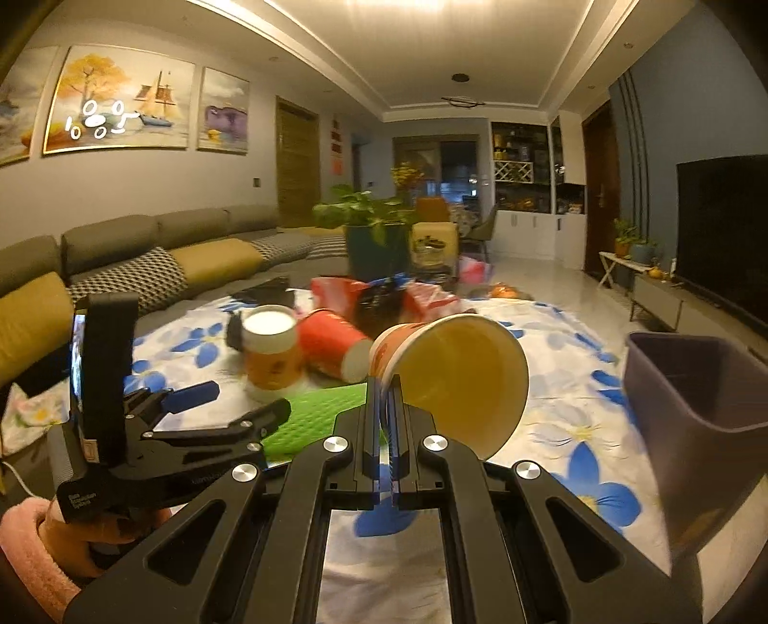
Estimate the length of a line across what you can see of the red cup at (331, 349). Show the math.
True size ~ 6.1 cm
Edges: (319, 370), (348, 322)
Size in pixels = sqrt((348 - 319)**2 + (370 - 322)**2) = 56 px
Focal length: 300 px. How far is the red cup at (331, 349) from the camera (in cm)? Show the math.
Depth = focal length * true size / size in pixels = 300 * 6.1 / 56 = 32.7 cm
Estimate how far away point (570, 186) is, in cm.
362.3
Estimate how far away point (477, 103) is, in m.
3.060
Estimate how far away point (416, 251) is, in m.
1.202
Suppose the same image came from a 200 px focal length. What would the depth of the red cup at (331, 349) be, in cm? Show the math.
Depth = focal length * true size / size in pixels = 200 * 6.1 / 56 = 21.8 cm
